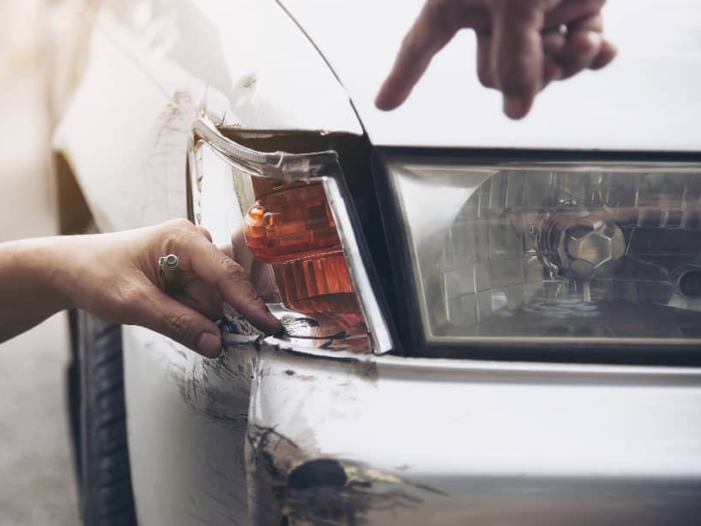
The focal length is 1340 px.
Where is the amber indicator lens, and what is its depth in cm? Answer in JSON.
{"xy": [300, 247], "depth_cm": 83.8}
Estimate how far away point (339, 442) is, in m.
0.750
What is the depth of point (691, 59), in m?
0.876
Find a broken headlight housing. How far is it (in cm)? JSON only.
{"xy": [291, 233], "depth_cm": 83.8}
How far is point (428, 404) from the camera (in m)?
0.766
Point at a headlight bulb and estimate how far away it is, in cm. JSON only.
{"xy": [581, 242], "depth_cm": 83.2}
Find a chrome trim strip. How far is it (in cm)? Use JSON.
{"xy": [359, 269], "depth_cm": 81.6}
